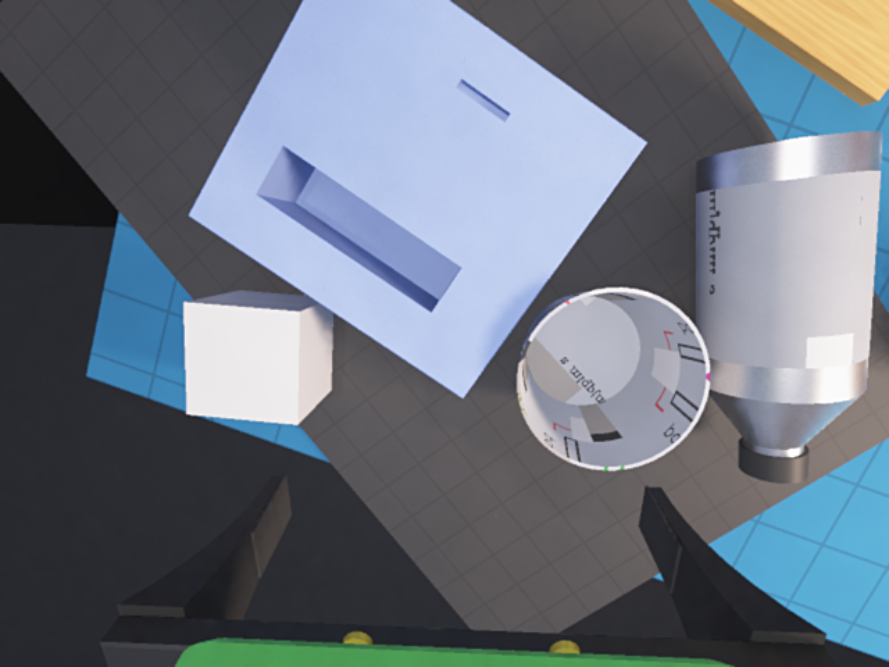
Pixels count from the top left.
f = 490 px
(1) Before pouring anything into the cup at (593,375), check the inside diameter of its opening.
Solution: about 8.1 cm
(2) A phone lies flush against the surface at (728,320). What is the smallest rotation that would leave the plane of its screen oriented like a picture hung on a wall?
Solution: about 28°
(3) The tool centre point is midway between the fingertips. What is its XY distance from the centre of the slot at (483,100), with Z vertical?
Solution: about 12.9 cm
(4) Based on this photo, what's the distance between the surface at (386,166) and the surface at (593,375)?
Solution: about 16.2 cm
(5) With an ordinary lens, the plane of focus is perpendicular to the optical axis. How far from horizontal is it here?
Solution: about 11°
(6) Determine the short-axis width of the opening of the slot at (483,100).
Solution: about 0.4 cm
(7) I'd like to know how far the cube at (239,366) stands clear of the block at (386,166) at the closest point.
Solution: about 0.9 cm
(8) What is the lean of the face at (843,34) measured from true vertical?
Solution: about 90°
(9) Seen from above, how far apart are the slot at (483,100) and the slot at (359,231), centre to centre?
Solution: about 7.7 cm
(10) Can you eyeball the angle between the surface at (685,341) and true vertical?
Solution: about 8°
